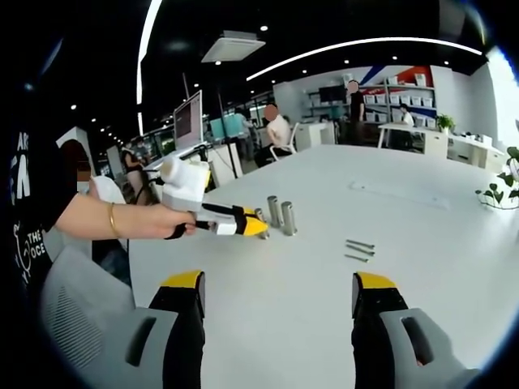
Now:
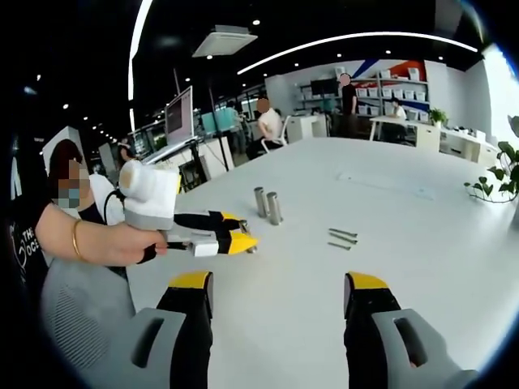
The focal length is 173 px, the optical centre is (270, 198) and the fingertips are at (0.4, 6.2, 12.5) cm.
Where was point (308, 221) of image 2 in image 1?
[323, 232]
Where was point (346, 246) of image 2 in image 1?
[363, 258]
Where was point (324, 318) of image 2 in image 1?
[332, 325]
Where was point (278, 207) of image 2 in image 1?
[292, 218]
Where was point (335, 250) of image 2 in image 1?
[352, 262]
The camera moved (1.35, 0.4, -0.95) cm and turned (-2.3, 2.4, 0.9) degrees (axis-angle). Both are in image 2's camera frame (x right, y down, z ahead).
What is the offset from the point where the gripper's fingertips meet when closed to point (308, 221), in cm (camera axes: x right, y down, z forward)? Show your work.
Same point in image 1: (323, 232)
Lens distortion: small
Without the rotation = (323, 232) rotated by (2.3, -2.4, -0.9) degrees = (315, 224)
Shift in x = 315 - 308 = 7 px, too small to triangulate
Estimated depth: about 33.1 cm
Right of the camera: about 7.5 cm
Down from the camera: about 4.6 cm
From the fingertips = (right, down, depth) - fingertips = (7.5, 4.6, 33.1) - (0.4, 6.2, 12.5) = (7.1, -1.6, 20.6) cm
Between the fingers? no
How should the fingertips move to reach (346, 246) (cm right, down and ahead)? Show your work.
Same point in image 1: (363, 258)
Lens distortion: too large to triangulate
Estimated depth: about 25.2 cm
Right of the camera: about 12.4 cm
Down from the camera: about 7.9 cm
From the fingertips = (right, down, depth) - fingertips = (12.4, 7.9, 25.2) - (0.4, 6.2, 12.5) = (12.0, 1.7, 12.7) cm
Between the fingers? no
